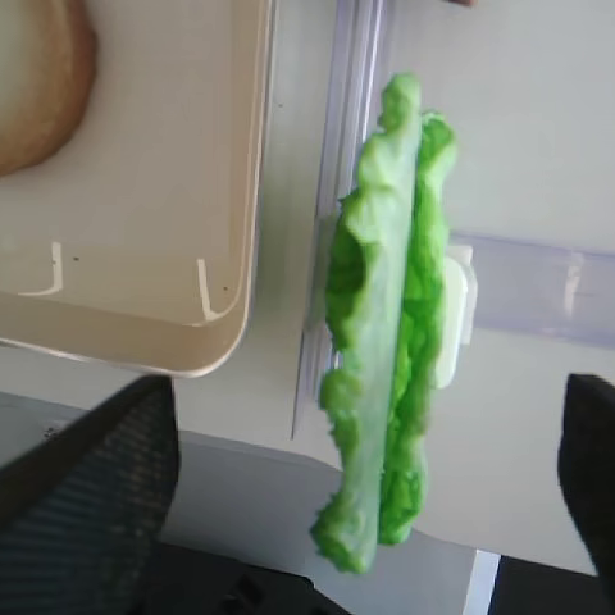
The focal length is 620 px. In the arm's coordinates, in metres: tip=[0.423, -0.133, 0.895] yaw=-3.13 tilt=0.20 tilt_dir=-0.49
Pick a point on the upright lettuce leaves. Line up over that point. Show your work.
Upright lettuce leaves: at (385, 332)
Where the gripper would land: (367, 416)
Offset right in the picture ≈ 0.004 m
Offset up in the picture ≈ 0.019 m
Picture right, in the arm's axes = (cos(yaw), sin(yaw)) = (cos(-3.13), sin(-3.13)) = (-1.000, -0.012)
Picture up, in the arm's axes = (-sin(yaw), cos(yaw)) = (0.012, -1.000)
Move = offset right × picture right + offset up × picture up = 0.004 × (-1.000, -0.012) + 0.019 × (0.012, -1.000) = (-0.004, -0.019) m
Target = tip + move = (0.423, -0.133) + (-0.004, -0.019) = (0.419, -0.152) m
Length of the move = √((-0.004)² + (-0.019)²) = 0.019 m
Lined up before the move (within 0.02 m)? 0.019 < 0.02, so yes
